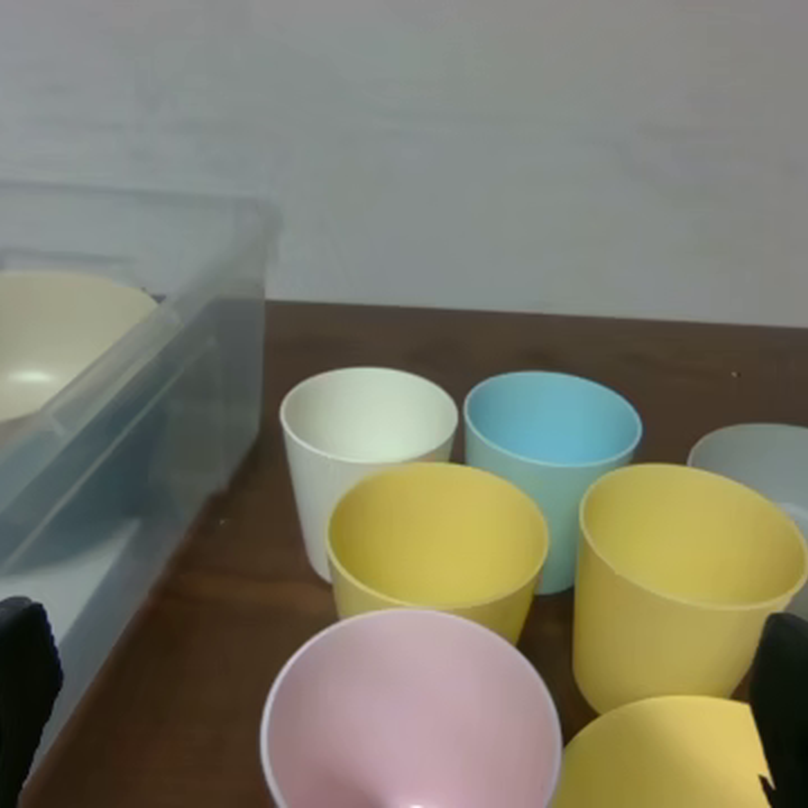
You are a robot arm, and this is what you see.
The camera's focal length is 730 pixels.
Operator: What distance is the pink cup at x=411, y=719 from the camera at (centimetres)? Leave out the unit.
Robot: 23.0
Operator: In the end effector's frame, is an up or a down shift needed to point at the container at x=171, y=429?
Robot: down
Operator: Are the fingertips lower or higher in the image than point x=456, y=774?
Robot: higher
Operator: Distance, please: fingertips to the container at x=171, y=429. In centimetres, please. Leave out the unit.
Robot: 22.8
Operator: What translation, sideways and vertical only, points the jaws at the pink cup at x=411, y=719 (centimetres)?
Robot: right by 0.5, then down by 11.6
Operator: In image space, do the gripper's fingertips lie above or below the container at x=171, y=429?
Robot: below
